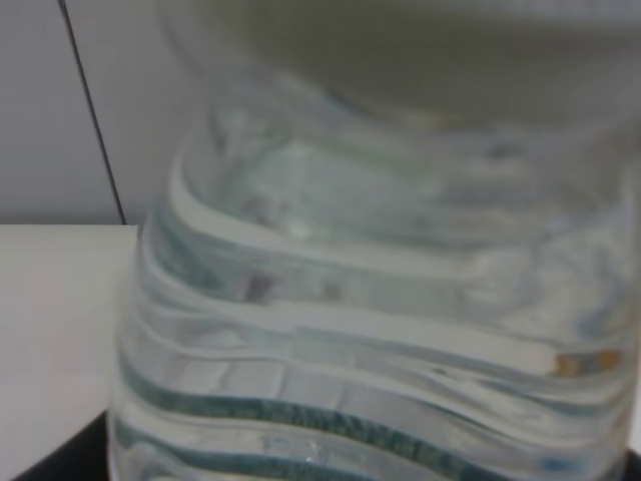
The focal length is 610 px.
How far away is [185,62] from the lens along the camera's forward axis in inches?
15.30

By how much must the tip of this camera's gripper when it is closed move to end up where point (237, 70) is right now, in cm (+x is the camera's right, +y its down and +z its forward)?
(-5.6, -13.6, 26.2)

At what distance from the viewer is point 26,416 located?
0.366 meters

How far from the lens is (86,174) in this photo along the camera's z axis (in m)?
0.460

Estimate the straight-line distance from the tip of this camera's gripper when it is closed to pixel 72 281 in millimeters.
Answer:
379

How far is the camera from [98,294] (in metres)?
0.441

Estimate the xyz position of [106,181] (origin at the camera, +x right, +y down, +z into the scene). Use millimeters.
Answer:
(-163, -44, 464)

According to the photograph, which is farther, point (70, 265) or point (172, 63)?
point (70, 265)

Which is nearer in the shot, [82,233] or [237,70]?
[237,70]

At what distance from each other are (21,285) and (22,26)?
18.1 cm

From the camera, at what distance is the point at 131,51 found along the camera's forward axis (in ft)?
1.264

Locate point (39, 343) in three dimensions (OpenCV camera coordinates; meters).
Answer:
(-0.187, 0.068, 0.407)

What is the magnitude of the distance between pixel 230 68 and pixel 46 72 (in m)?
0.124

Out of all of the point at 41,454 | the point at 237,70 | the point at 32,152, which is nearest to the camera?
the point at 41,454

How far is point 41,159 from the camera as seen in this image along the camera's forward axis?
17.77 inches

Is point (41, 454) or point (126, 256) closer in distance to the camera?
point (41, 454)

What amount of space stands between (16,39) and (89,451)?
378mm

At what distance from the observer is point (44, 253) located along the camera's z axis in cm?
47.4

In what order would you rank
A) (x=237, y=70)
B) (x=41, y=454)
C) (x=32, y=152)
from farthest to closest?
(x=32, y=152) > (x=237, y=70) > (x=41, y=454)

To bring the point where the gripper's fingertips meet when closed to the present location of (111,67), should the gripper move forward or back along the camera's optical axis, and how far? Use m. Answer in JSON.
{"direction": "forward", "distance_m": 0.274}

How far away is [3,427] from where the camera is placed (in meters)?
0.360

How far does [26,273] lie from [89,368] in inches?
4.42

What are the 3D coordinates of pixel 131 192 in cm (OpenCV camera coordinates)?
(-14.7, -3.7, 47.0)

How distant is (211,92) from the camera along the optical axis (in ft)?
1.303

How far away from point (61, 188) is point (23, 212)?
1.79 inches

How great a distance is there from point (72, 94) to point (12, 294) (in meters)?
0.149
